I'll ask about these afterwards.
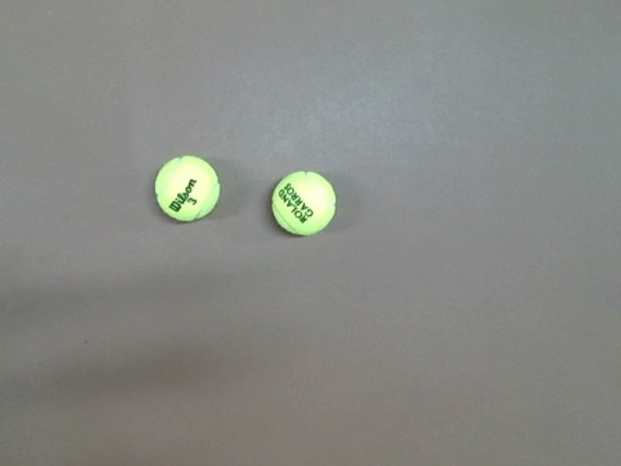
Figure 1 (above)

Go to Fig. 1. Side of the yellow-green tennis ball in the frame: left.
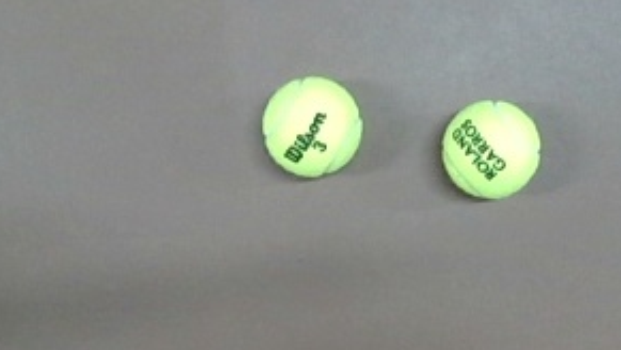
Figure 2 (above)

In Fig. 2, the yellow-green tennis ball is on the right.
